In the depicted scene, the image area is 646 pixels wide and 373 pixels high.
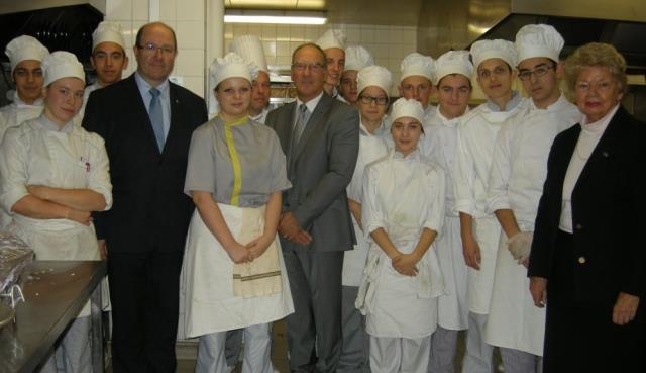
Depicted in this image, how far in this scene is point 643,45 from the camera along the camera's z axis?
12.4ft

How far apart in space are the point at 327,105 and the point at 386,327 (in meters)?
1.01

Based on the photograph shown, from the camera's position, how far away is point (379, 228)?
243 centimetres

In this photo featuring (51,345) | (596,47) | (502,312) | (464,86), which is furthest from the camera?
(464,86)

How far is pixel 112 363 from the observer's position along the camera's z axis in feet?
8.00

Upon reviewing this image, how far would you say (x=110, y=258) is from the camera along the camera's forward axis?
240 cm

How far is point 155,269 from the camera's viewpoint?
2459mm

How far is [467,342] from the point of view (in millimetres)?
2473

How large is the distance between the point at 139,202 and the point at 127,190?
2.8 inches

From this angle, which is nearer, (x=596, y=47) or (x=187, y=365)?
(x=596, y=47)

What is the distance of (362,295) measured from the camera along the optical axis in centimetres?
250

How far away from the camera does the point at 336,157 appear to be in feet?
8.20

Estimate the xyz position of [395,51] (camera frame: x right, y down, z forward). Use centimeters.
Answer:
(86, -161, 674)

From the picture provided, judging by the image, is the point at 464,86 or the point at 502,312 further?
the point at 464,86

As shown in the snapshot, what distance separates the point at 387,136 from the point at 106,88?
1313 mm

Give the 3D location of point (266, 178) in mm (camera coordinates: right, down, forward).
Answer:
(-222, -32, 2242)

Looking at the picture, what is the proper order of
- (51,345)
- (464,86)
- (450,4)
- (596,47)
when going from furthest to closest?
1. (450,4)
2. (464,86)
3. (596,47)
4. (51,345)

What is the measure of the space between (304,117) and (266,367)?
110 cm

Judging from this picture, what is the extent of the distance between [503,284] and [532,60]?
86cm

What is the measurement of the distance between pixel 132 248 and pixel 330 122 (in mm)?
1004

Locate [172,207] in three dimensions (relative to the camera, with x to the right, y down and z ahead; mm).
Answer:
(-648, 91, 2430)

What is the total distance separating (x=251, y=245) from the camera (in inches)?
86.3
